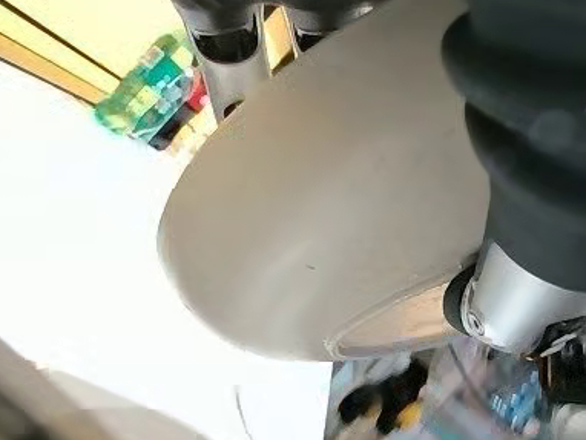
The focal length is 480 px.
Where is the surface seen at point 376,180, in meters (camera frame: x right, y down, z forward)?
(0.016, -0.008, 0.090)

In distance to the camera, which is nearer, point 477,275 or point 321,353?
point 477,275

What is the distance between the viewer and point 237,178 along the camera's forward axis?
4.01 inches

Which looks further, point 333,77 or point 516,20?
point 333,77

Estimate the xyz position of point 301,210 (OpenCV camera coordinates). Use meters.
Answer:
(0.002, -0.002, 0.097)

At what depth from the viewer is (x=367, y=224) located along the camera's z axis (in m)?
0.10

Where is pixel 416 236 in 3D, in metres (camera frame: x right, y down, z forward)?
(0.025, 0.003, 0.096)

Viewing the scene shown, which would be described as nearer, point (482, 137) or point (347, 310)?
point (482, 137)

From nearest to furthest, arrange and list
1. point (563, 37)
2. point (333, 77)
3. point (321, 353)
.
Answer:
point (563, 37) → point (333, 77) → point (321, 353)

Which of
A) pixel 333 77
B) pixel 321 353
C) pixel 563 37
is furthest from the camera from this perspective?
pixel 321 353

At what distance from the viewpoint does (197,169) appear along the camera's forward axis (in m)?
0.11

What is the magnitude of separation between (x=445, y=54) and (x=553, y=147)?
0.02 meters

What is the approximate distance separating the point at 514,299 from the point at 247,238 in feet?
0.18

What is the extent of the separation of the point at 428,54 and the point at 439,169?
21 millimetres

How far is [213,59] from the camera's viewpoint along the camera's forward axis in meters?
0.13

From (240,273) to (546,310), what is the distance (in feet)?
0.21

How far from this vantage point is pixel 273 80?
93mm

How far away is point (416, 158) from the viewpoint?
8.7 centimetres

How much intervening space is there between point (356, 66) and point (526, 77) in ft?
0.11

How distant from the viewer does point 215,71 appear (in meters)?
0.14

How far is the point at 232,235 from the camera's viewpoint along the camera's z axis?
4.21 inches

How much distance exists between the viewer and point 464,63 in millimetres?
60
